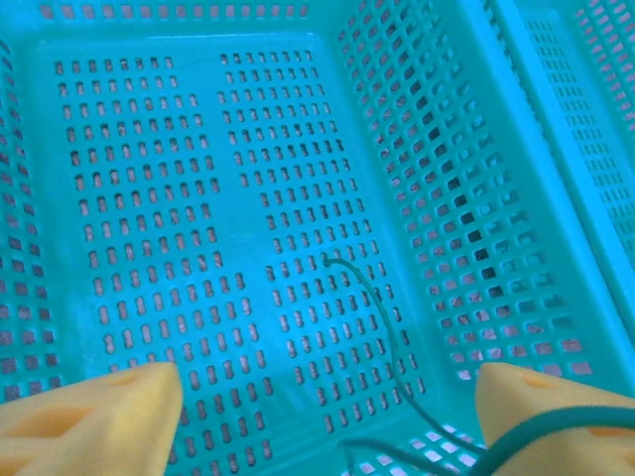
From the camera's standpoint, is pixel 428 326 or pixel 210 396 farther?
pixel 428 326

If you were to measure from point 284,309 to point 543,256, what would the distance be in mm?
138

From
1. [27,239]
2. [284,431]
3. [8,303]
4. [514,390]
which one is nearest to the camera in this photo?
[514,390]

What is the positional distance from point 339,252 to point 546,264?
11.5cm

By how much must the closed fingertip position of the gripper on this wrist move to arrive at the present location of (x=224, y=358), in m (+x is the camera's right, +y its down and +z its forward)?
(-0.054, 0.030, 0.117)

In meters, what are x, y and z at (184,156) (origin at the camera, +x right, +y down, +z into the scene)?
(-0.084, -0.050, 0.236)

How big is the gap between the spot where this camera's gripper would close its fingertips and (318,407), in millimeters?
137

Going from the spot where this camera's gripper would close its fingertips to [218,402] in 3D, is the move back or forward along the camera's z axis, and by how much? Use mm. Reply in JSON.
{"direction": "forward", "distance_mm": 110}

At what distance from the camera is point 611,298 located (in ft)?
0.541

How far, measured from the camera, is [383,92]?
25.3cm

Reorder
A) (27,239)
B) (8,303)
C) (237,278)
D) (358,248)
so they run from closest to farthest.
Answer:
(8,303) → (27,239) → (237,278) → (358,248)

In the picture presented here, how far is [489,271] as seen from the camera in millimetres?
212

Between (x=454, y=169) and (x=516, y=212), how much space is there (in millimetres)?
42

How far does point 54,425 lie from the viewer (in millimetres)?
72

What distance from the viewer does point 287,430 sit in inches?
8.21

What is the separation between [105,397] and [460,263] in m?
0.196

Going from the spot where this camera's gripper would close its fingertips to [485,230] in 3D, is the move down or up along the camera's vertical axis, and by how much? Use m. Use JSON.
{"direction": "up", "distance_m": 0.039}

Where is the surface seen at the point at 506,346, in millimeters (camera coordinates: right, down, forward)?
(97, 57, 204)

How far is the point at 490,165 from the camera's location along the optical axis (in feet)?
0.659

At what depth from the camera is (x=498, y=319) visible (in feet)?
0.678

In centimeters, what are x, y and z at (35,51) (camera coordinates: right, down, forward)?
(-16.6, -10.9, 22.3)

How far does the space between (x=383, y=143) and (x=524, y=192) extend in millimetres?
103

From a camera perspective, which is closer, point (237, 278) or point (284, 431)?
point (284, 431)

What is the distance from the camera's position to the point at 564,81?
0.365 m

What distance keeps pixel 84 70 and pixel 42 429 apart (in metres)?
0.233

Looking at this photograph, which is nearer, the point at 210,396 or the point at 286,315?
the point at 210,396

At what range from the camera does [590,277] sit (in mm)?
167
